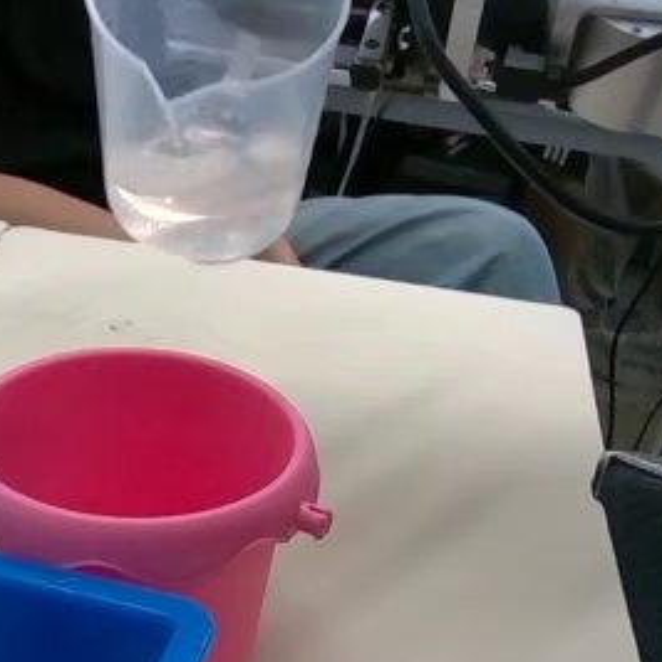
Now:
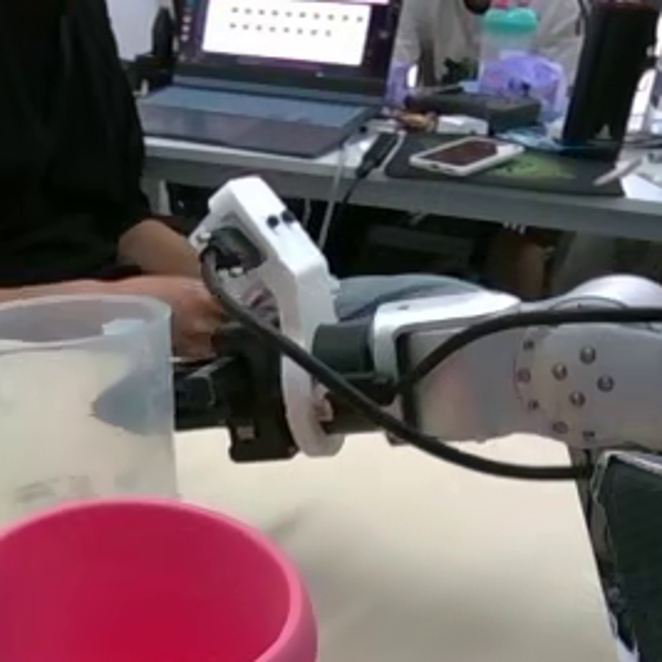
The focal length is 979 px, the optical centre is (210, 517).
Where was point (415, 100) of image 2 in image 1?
hidden
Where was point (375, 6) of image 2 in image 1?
out of view
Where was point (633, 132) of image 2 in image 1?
out of view
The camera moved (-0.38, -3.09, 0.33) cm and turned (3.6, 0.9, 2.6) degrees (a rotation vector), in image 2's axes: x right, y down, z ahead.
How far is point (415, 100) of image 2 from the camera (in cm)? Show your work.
Match in image 1: hidden, so can't triangulate
Depth ~ 132.1 cm
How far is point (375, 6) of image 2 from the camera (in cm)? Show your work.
Match in image 1: out of view, so can't triangulate
Depth ~ 123.0 cm
